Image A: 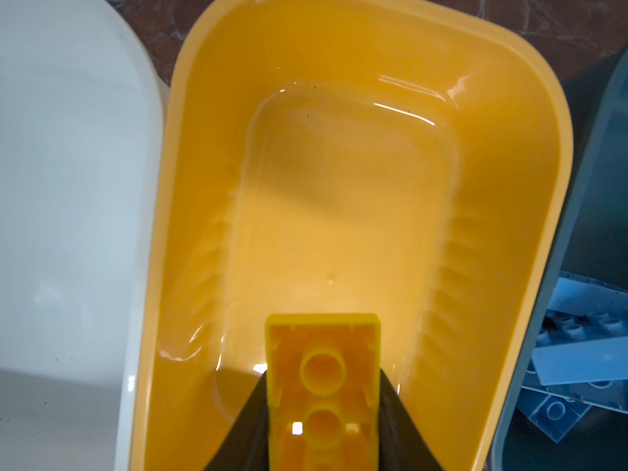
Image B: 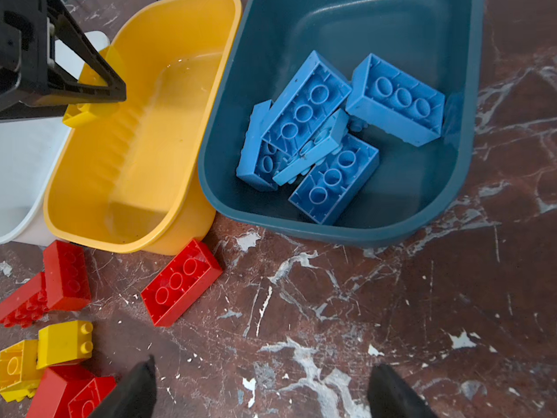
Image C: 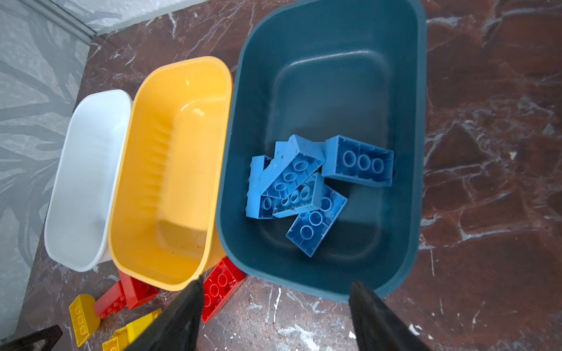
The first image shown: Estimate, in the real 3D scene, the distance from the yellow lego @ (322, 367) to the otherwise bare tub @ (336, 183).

114 mm.

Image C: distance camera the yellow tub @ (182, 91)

291 mm.

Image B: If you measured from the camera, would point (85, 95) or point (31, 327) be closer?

Point (85, 95).

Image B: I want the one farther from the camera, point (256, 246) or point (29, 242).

Point (29, 242).

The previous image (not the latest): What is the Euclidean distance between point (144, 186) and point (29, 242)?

126 mm.

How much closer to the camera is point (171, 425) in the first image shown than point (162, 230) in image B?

63 mm.

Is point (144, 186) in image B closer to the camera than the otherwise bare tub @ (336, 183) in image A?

No.

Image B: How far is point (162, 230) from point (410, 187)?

177 mm.

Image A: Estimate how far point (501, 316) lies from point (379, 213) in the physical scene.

83 mm.

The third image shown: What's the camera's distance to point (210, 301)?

233 mm.

